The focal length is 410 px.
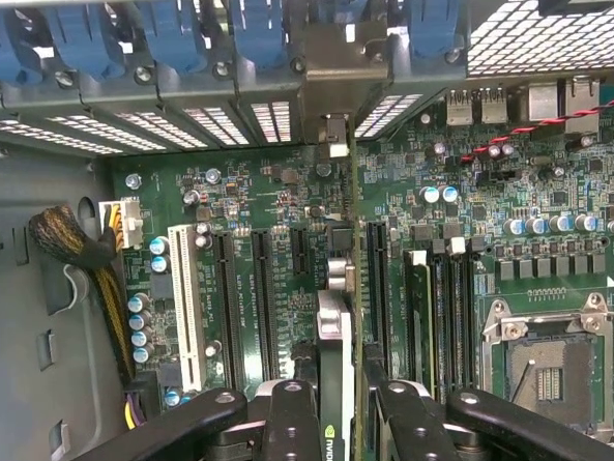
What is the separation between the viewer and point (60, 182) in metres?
0.178

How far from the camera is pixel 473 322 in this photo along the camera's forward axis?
224 millimetres

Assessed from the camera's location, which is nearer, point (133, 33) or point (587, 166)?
point (133, 33)

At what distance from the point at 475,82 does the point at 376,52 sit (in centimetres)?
10.4

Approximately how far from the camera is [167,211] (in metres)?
0.217

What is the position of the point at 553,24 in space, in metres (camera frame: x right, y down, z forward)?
(0.078, -0.065, 0.126)

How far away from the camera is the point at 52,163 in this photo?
0.172 metres

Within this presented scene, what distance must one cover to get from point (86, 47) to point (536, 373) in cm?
25.7

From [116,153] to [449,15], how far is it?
16.8 cm

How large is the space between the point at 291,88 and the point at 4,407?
142 mm

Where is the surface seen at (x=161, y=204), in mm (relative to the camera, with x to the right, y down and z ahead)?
(-77, -14, 217)

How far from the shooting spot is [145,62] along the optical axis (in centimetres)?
10.4

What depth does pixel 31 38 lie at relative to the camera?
9.9cm

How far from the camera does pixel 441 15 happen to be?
0.307 feet

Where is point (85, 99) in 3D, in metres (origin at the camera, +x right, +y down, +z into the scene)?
(-0.058, -0.034, 0.106)

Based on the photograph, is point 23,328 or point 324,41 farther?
point 23,328

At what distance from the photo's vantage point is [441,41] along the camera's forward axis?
0.099m

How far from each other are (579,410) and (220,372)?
0.206 metres

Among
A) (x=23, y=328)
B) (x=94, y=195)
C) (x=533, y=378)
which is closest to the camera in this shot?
(x=23, y=328)

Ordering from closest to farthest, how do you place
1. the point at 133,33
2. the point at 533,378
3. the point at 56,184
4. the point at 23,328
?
the point at 133,33 → the point at 23,328 → the point at 56,184 → the point at 533,378

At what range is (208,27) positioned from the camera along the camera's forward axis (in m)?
0.104

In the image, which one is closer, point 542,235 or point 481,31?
point 481,31

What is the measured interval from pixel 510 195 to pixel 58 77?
212 mm
